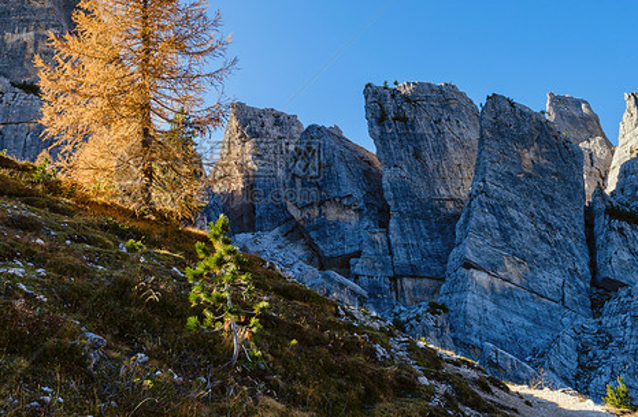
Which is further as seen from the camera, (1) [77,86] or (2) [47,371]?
(1) [77,86]

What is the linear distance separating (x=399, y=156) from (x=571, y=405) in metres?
59.0

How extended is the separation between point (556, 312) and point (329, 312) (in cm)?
5270

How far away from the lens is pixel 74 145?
821 inches

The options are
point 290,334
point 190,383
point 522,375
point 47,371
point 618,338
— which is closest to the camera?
point 47,371

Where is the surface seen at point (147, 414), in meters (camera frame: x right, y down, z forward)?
(-2.51, 2.99, 7.22)

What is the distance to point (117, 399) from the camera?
23.9 feet

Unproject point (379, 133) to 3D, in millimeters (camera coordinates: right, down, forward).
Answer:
(8775, -11765, 80862)

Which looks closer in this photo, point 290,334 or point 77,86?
point 290,334

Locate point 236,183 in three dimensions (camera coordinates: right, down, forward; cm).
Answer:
(-395, -117, 2347)

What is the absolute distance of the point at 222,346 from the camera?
34.8 feet

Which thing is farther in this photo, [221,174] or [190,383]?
[221,174]

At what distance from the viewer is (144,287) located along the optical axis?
37.1ft

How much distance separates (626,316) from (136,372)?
190 feet

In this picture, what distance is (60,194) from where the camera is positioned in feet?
62.5

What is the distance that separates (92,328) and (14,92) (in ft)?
242

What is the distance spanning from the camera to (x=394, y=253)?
7615 centimetres

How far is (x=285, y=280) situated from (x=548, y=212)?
193 feet

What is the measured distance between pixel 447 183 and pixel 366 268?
678 inches

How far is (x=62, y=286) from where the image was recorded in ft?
32.4

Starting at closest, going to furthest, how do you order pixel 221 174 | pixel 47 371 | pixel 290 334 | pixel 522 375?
pixel 47 371 → pixel 290 334 → pixel 221 174 → pixel 522 375

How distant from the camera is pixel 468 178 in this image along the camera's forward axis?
79973mm

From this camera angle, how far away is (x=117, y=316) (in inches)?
390
